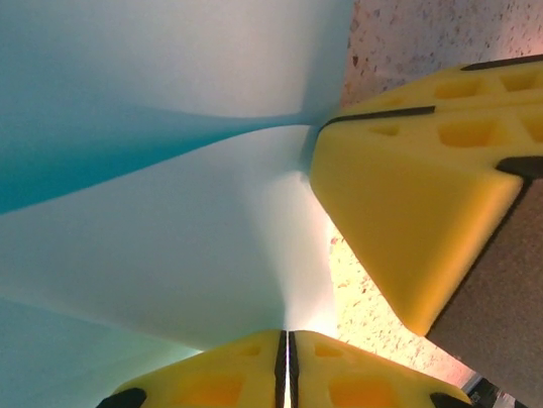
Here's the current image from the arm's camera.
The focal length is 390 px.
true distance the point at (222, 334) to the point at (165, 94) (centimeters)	5.8
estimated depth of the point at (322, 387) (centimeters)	6.4
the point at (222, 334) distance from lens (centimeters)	9.5
